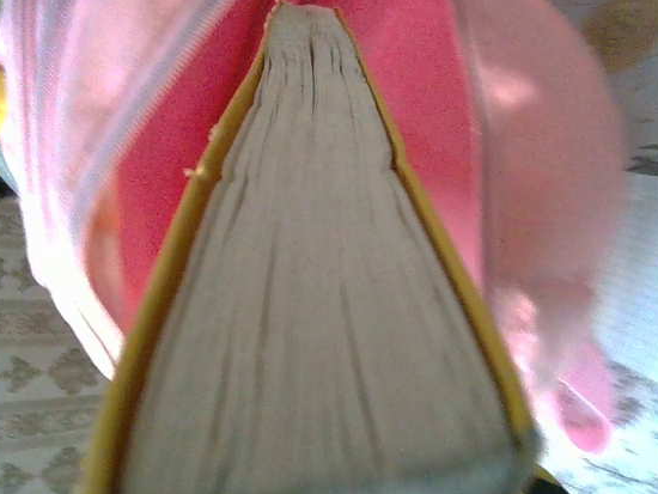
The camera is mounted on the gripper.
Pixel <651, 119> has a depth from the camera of 24.0 cm.
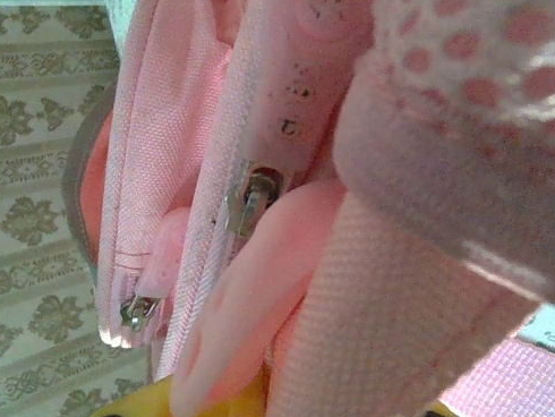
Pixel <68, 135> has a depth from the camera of 62.5 cm.
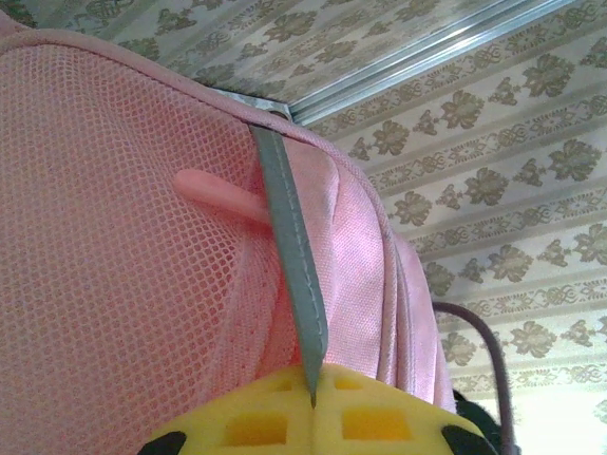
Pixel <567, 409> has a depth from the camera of 70.6 cm.
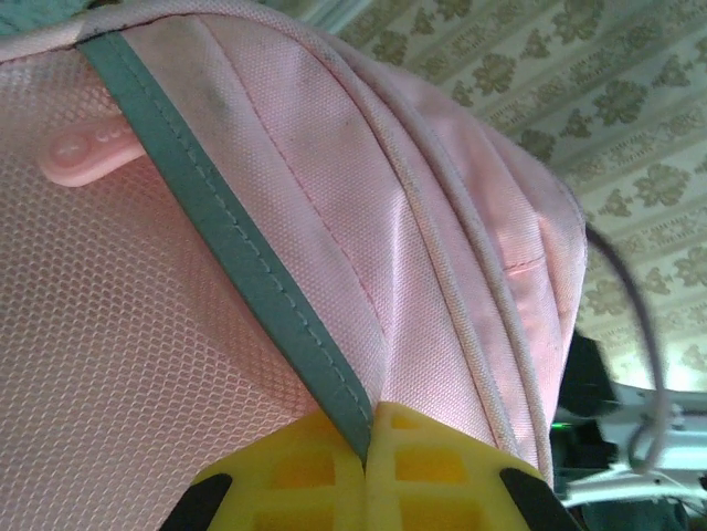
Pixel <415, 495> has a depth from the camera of 5.9 cm.
